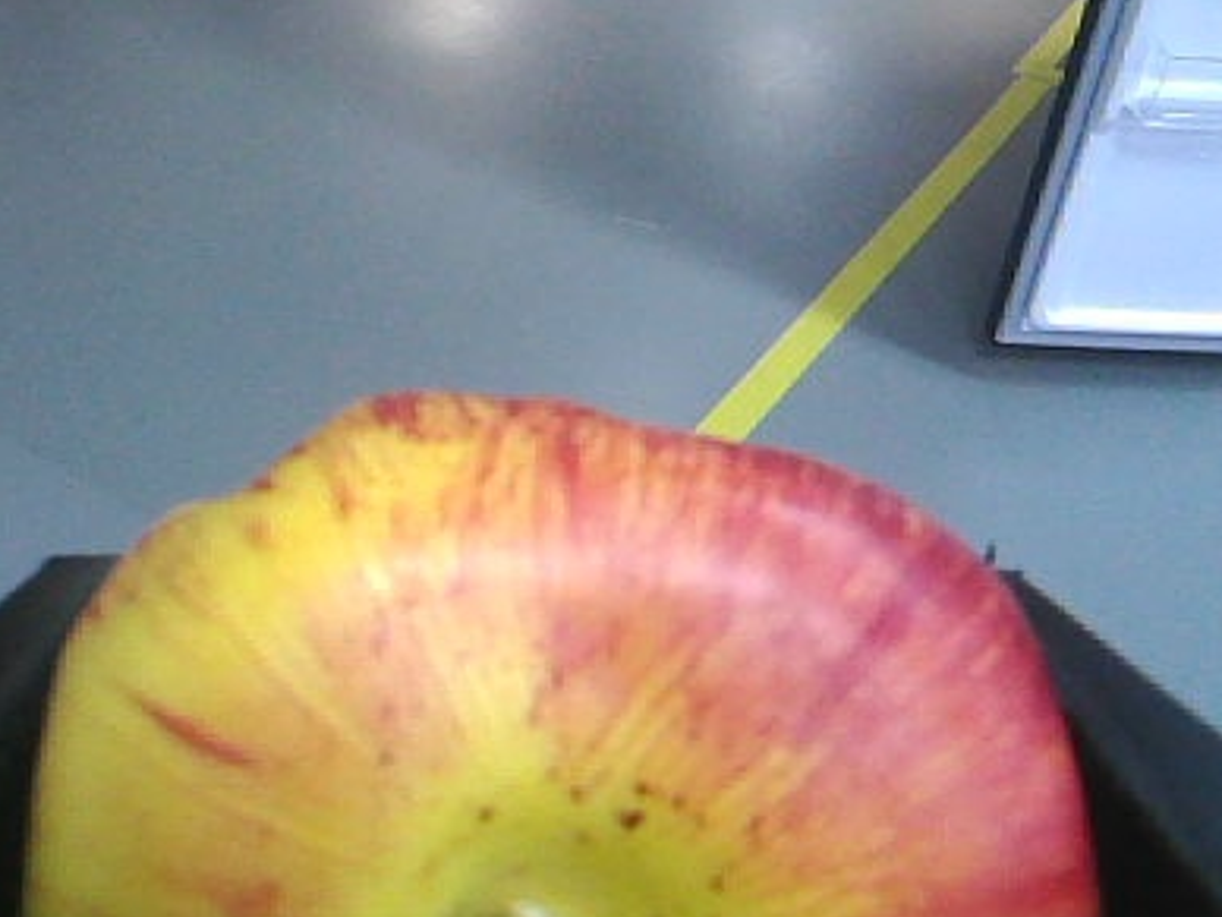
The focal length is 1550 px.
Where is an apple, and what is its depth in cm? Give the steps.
Location: (533, 745)
Edges: (45, 743), (1066, 743)
Size in the image = 1066 − 45 = 1021 px
True size ≈ 5.8 cm
Distance = focal length × true size ÷ size in the image = 1550 × 5.8 ÷ 1021 = 8.8 cm
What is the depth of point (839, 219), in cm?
218.2
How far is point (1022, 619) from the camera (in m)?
0.099
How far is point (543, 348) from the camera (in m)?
1.914
